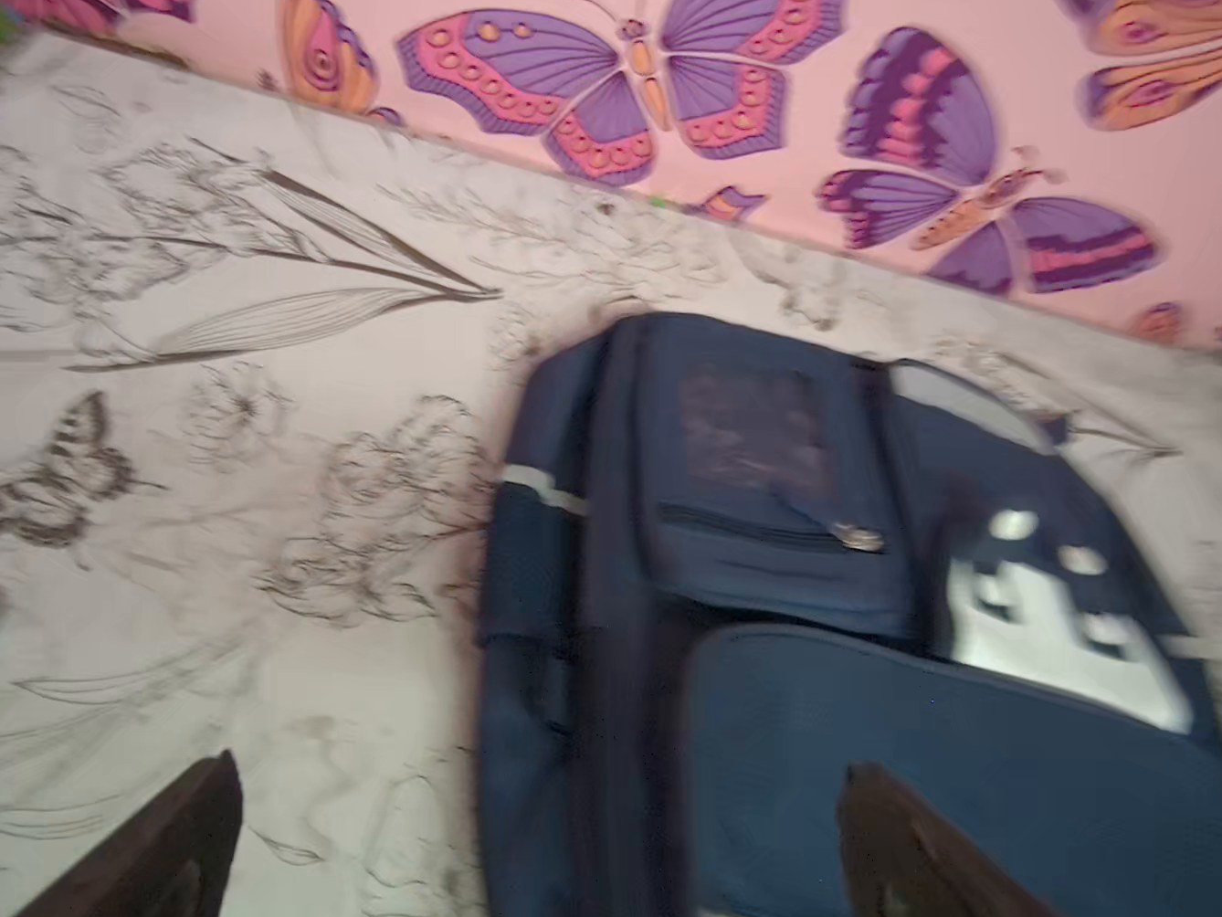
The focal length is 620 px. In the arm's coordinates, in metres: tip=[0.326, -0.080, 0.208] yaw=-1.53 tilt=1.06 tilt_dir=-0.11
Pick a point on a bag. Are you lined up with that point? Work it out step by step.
Bag: at (810, 567)
Going straight down, the gripper lands at: (404, 847)
Gap right in the image: about 0.163 m
Gap up in the image: about 0.099 m
Image right, in the arm's axes = (cos(yaw), sin(yaw)) = (cos(-1.53), sin(-1.53)) = (0.041, -0.999)
Image up, in the arm's axes = (-sin(yaw), cos(yaw)) = (0.999, 0.041)
Move = gap right * image right + gap up * image up = 0.163 * (0.041, -0.999) + 0.099 * (0.999, 0.041) = (0.106, -0.159) m
Target = tip + move = (0.326, -0.080) + (0.106, -0.159) = (0.432, -0.239) m
Length of the move = sqrt(0.106^2 + (-0.159)^2) = 0.191 m
Lined up (within 0.02 m)? 0.191 >= 0.02, so no
